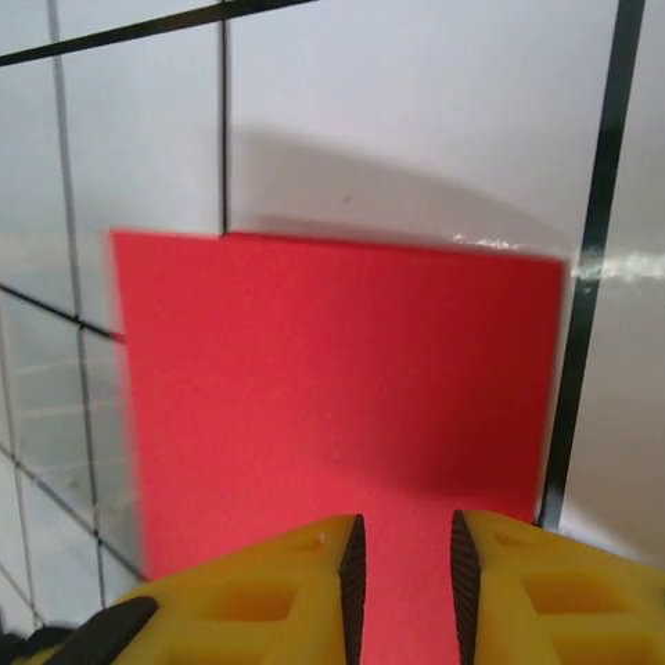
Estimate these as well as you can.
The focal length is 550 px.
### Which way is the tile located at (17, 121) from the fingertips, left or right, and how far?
6.3 in to the left

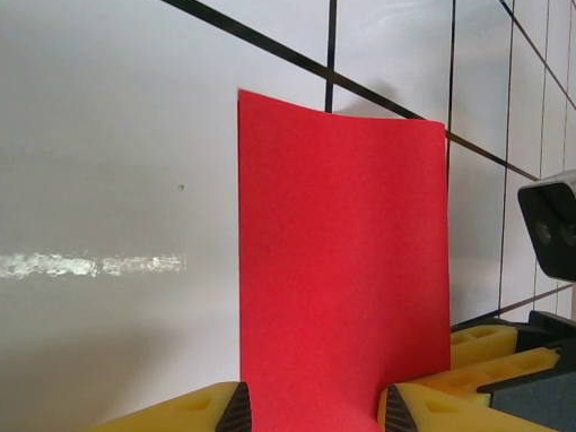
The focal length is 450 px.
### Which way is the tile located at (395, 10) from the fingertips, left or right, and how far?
1.2 in to the right

